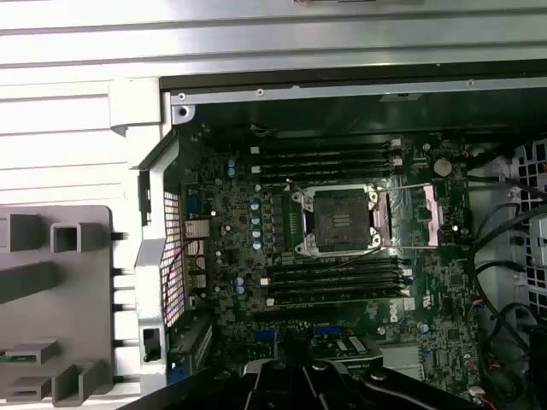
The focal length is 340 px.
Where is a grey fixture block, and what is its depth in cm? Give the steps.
Pixel: (21, 281)
Opposite edges: (23, 264), (29, 295)
Size in the image = sqrt((29 - 23)**2 + (295 - 264)**2) = 32 px
True size ~ 3.2 cm
Distance = focal length * true size / size in the image = 340 * 3.2 / 32 = 34.0 cm
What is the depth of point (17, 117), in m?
0.379
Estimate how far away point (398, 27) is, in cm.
38.2
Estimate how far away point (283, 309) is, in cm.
35.8
